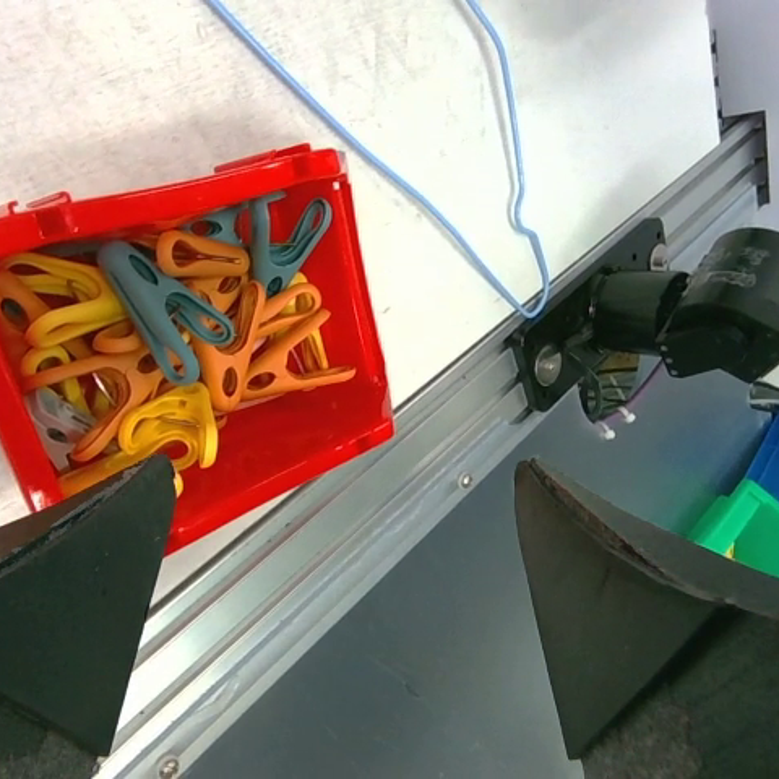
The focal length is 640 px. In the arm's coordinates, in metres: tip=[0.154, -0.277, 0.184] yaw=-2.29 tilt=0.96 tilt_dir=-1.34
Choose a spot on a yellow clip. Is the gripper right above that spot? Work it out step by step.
Yellow clip: pixel (64, 276)
Where the gripper would land: (154, 401)
Gap right in the image ≈ -0.025 m
Gap up in the image ≈ 0.047 m
Image right, in the arm's axes = (cos(yaw), sin(yaw)) = (cos(-2.29), sin(-2.29)) = (-0.659, -0.752)
Image up, in the arm's axes = (-sin(yaw), cos(yaw)) = (0.752, -0.659)
Move = gap right × image right + gap up × image up = -0.025 × (-0.659, -0.752) + 0.047 × (0.752, -0.659) = (0.052, -0.012) m
Target = tip + move = (0.154, -0.277) + (0.052, -0.012) = (0.206, -0.289) m
Length of the move = √(0.052² + (-0.012)²) = 0.053 m
Lined up (within 0.02 m)? 0.053 ≥ 0.02, so no
